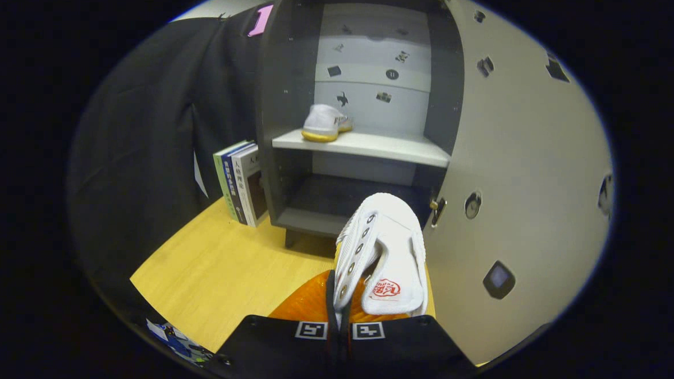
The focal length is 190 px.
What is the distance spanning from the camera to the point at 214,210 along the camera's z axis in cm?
62.2

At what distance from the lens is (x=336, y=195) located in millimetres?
507

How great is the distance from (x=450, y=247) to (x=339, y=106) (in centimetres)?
51.7

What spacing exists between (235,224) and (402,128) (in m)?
0.644

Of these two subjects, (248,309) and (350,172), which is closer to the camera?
(248,309)

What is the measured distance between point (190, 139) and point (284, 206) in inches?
30.23

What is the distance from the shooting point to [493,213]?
162 millimetres

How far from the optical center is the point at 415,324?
0.190 ft

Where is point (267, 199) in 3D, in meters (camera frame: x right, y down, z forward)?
(-0.151, 0.025, 0.390)

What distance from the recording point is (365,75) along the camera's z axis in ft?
1.517

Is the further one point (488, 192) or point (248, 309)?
point (248, 309)

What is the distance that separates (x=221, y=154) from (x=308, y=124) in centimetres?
33.2

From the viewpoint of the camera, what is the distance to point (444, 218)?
0.955 feet

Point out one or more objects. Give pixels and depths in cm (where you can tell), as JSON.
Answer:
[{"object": "shoe cabinet", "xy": [366, 110], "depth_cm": 52.0}, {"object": "white shoe", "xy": [383, 253]}, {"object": "wooden table", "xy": [222, 265], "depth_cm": 40.1}, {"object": "cabinet door", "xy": [521, 173]}]

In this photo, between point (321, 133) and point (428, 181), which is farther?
point (428, 181)

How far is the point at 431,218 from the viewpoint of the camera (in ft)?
1.135

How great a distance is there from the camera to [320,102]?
1.743ft

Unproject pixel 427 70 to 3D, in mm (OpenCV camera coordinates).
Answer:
(265, -419, 407)
